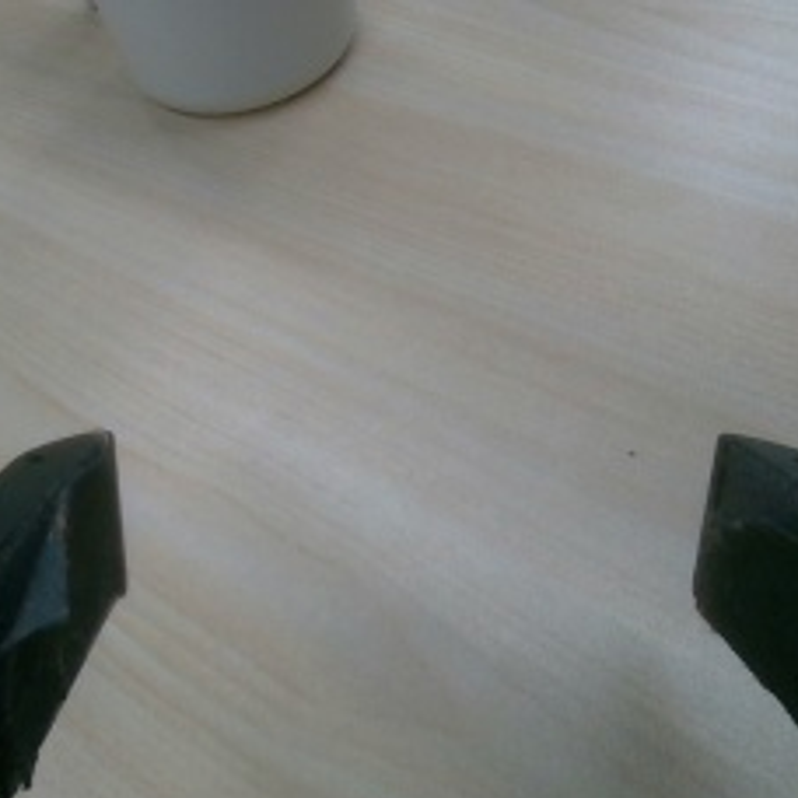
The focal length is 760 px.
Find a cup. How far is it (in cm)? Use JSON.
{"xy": [225, 50], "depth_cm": 19.2}
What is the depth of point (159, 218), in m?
0.20
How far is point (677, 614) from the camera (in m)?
0.12
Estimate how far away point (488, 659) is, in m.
0.13
